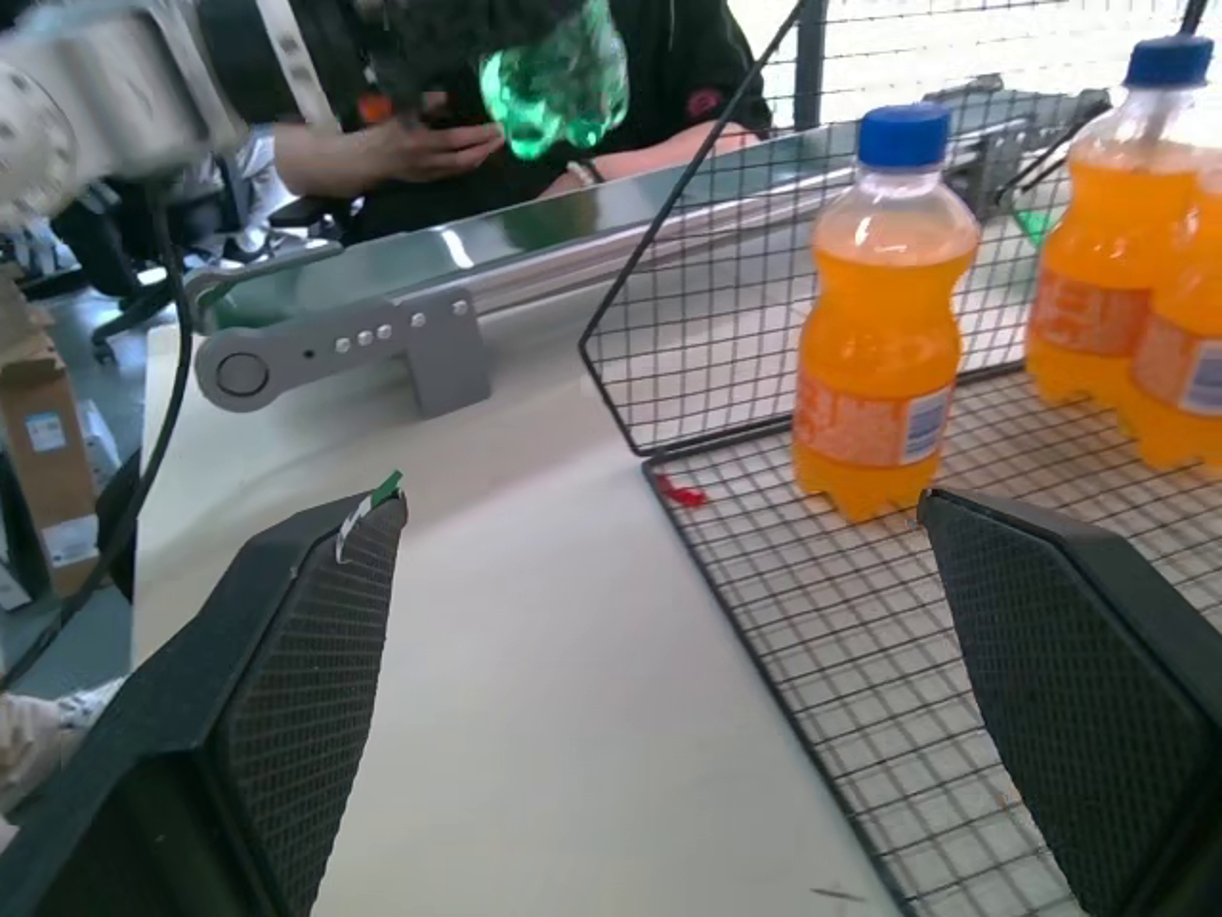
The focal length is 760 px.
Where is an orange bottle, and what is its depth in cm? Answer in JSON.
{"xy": [898, 239], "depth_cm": 26.3}
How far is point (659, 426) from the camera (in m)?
0.398
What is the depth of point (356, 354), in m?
0.389
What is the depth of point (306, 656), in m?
0.069
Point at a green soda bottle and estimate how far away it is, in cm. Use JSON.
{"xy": [554, 90], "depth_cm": 31.4}
